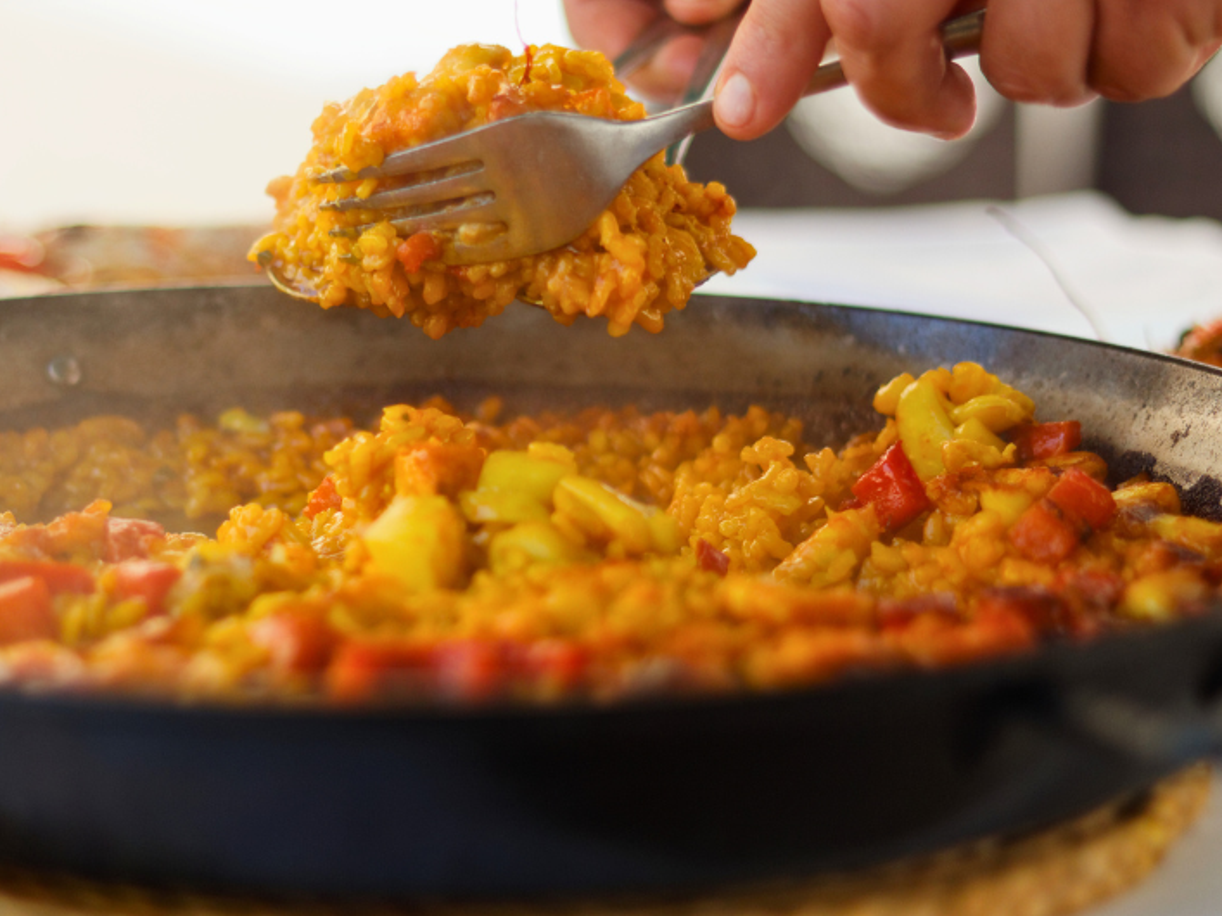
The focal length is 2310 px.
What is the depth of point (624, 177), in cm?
49.5
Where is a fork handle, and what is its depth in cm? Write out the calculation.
Pixel: (821, 78)
Edges: (645, 144), (984, 26)
Size in the image = sqrt((984 - 645)^2 + (144 - 26)^2) = 359 px
Real size ≈ 7.8 cm
Depth = focal length * real size / size in the image = 2310 * 7.8 / 359 = 50.2 cm
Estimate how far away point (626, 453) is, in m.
0.566
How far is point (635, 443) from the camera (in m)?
0.568
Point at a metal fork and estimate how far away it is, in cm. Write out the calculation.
Pixel: (540, 171)
Edges: (337, 229), (975, 42)
Size in the image = sqrt((975 - 337)^2 + (229 - 42)^2) = 665 px
Real size ≈ 14.1 cm
Depth = focal length * real size / size in the image = 2310 * 14.1 / 665 = 49.0 cm
